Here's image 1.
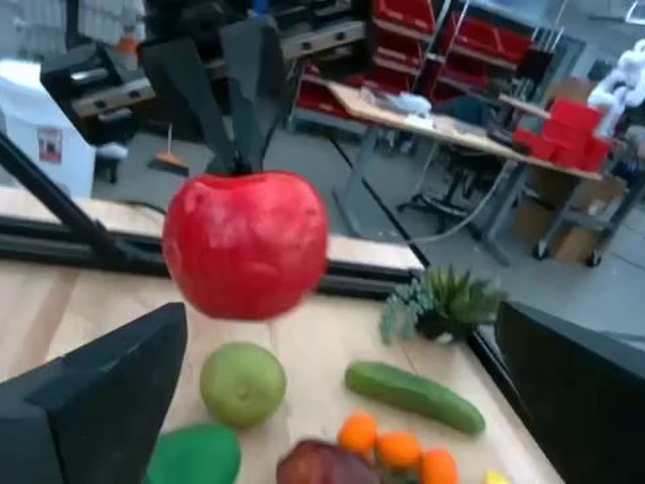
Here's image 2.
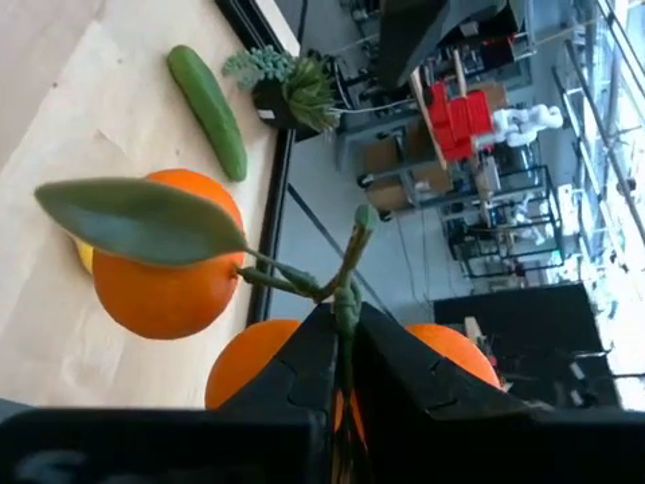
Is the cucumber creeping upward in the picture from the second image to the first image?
no
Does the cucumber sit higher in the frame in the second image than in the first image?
yes
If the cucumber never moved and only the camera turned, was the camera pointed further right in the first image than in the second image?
no
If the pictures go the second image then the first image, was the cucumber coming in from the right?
no
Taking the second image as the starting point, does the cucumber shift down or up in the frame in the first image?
down
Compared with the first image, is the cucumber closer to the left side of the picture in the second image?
yes
